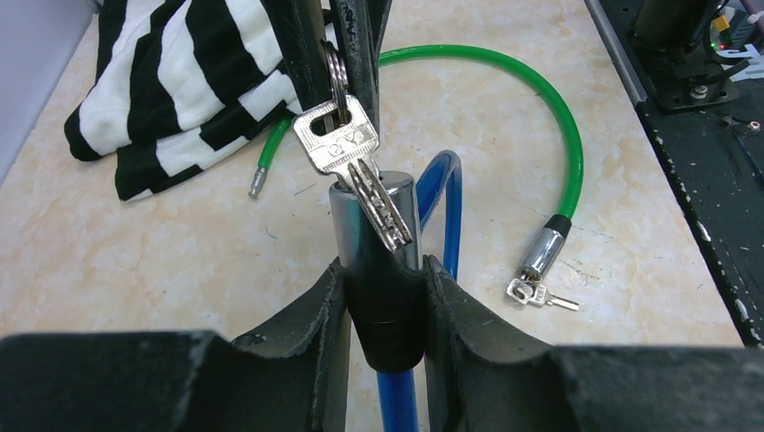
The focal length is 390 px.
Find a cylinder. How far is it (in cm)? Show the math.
Position in the image: (383, 278)
Opposite edges: (342, 277), (420, 268)
Size in pixels = √((420 - 342)² + (277 - 268)²) = 79 px
True size ≈ 2.3 cm
Distance from the camera = focal length · true size / size in pixels = 390 · 2.3 / 79 = 11.4 cm
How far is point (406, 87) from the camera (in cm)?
43.6
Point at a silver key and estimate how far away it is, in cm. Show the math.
Position in the image: (341, 150)
Opposite edges: (320, 104), (397, 248)
Size in pixels = √((397 - 320)² + (248 - 104)²) = 163 px
True size ≈ 4.1 cm
Distance from the camera = focal length · true size / size in pixels = 390 · 4.1 / 163 = 9.8 cm
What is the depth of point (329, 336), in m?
0.081
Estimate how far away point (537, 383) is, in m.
0.039
